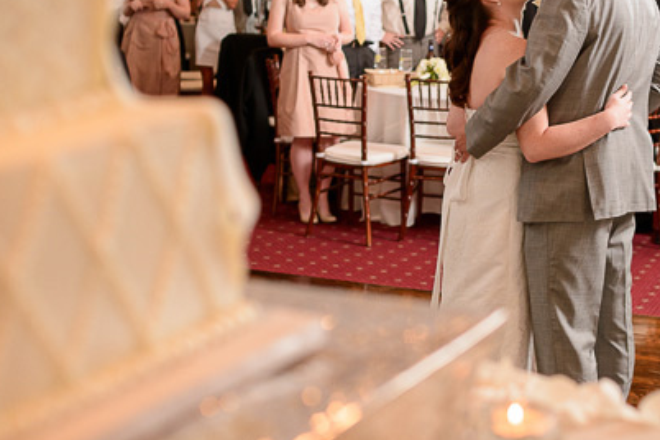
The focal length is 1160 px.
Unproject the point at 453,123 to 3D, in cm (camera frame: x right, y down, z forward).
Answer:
(36, -28, 336)

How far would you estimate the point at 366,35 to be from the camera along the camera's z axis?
788cm

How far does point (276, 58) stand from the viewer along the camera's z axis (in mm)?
7545

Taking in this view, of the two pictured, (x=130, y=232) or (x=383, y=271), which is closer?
(x=130, y=232)

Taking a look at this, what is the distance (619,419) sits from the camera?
5.29 ft

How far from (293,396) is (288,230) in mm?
5893

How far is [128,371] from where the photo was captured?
1.11 metres

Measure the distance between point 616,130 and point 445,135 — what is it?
143 inches

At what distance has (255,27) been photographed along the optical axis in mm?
10564

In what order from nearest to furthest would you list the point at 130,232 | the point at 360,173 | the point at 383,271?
the point at 130,232
the point at 383,271
the point at 360,173

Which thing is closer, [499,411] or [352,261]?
[499,411]

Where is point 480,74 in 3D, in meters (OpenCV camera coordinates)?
(0.43, -0.41, 3.26)

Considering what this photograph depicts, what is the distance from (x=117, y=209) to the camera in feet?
3.59

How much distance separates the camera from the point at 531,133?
10.1 feet

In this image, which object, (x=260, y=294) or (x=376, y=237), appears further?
(x=376, y=237)

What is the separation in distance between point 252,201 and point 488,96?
1.99 meters

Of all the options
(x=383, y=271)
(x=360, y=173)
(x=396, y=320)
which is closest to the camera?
(x=396, y=320)

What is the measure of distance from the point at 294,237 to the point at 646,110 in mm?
3791

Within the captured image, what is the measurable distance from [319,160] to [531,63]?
4.03 metres

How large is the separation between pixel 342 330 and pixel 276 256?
5.06 meters

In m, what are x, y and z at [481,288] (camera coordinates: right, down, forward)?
(0.43, 0.20, 3.30)

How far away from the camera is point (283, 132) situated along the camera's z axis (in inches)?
283

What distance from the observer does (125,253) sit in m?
1.11
